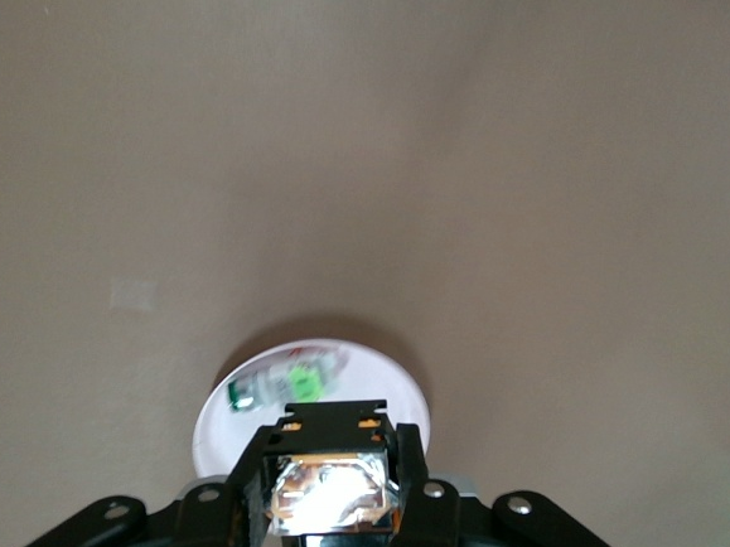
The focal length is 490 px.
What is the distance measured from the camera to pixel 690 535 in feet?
1.683

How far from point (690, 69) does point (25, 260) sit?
1.590ft

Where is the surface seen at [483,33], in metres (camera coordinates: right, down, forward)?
(0.079, -0.159, 0.320)

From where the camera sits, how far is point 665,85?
34.7cm

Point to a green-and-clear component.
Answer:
(293, 380)

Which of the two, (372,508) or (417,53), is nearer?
(372,508)

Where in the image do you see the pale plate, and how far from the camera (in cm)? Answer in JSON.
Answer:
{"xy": [396, 382], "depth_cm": 38.9}

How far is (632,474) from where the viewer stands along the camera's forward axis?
0.472m

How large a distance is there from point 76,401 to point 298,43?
30.6cm

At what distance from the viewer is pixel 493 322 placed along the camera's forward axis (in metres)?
0.394

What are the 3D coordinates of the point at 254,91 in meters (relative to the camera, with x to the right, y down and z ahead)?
(-0.072, -0.118, 0.313)

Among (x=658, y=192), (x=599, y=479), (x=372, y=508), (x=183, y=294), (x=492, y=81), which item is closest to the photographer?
(x=372, y=508)

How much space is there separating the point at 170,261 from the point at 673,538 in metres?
0.569

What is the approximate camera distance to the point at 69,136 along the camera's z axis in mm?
308

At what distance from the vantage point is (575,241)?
379mm

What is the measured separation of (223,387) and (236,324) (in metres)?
0.050

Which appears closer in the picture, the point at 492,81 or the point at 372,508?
the point at 372,508

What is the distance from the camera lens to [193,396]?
1.248ft

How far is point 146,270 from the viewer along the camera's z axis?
1.125 ft
